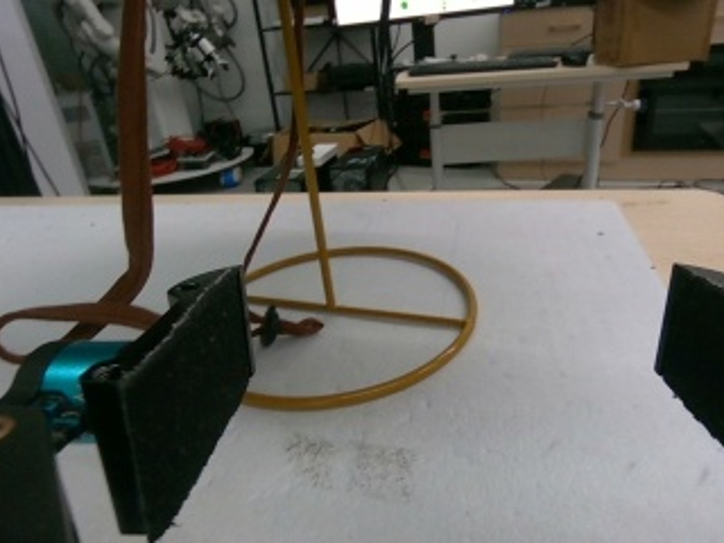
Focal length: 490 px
What distance separates pixel (627, 139) from the camera? No need to be exact. Don't use digits. two hundred fifty-one centimetres
what is distance of pixel (555, 200) to the camera
No need to be exact. Don't use digits. forty-nine centimetres
Tell me the distance from the camera to pixel (360, 55). No need to be exact. Don't use digits. three hundred twenty-six centimetres
What's the depth of pixel (130, 462) in this frame? No need to be exact. Don't use digits. six centimetres
Compute the depth of pixel (57, 388) in camera coordinates. No need to be exact. Don't use digits. seven centimetres
Quick one: depth of pixel (66, 177)? No need to be exact. Don't use digits. two hundred eighty-three centimetres
In the actual world, pixel (360, 55) is how far from pixel (401, 55)? No need to be exact. Don't use digits. twenty-nine centimetres
how far is it pixel (57, 388) to pixel (555, 200)
No need to be exact. Don't use digits. forty-nine centimetres
